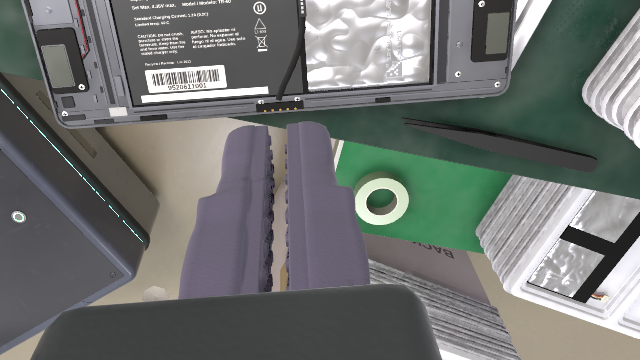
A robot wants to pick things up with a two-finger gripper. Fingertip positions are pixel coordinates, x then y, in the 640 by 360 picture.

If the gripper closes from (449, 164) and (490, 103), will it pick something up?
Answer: Yes

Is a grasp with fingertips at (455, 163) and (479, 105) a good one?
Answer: Yes

